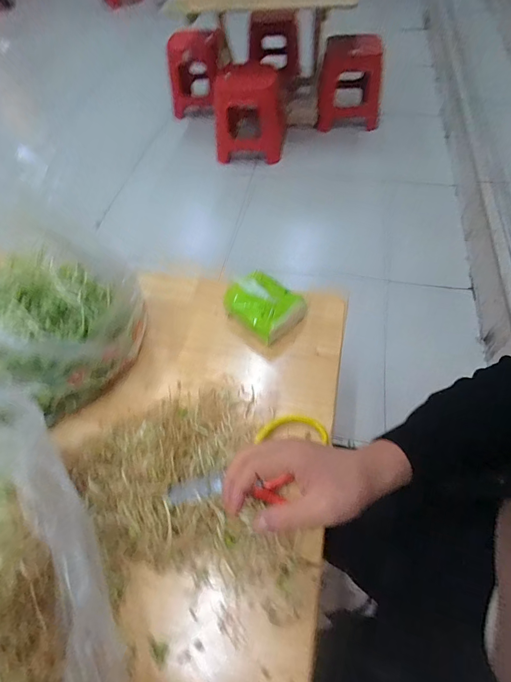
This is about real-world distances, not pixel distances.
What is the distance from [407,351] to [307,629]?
1093 mm

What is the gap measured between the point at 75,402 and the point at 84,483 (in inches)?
4.41

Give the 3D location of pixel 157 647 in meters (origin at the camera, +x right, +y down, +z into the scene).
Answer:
(-0.097, 0.304, 0.362)

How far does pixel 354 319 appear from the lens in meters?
1.307

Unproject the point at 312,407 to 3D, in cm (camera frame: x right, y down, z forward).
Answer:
(7.6, 8.9, 48.7)

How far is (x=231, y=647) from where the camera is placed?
361 millimetres

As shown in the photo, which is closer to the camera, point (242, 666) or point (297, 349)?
point (242, 666)

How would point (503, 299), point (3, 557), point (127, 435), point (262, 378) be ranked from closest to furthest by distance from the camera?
point (3, 557)
point (127, 435)
point (262, 378)
point (503, 299)

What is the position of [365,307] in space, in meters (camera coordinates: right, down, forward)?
(0.388, -0.118, 1.291)

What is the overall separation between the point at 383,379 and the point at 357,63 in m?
1.474

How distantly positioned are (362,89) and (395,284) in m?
1.544

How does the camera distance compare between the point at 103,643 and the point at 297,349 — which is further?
the point at 297,349

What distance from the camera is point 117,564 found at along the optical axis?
1.308 feet

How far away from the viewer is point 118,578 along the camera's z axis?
39.3cm

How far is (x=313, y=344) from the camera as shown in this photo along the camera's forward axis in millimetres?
544

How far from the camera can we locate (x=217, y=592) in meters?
0.386

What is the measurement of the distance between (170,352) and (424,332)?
40.23 inches

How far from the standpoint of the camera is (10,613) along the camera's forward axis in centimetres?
33.2

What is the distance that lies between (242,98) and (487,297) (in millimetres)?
1436

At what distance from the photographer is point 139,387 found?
52.7cm

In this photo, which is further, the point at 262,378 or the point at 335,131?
the point at 335,131

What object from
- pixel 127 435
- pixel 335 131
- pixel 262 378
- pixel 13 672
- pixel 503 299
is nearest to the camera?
pixel 13 672

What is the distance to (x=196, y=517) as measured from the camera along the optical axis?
40.5 cm
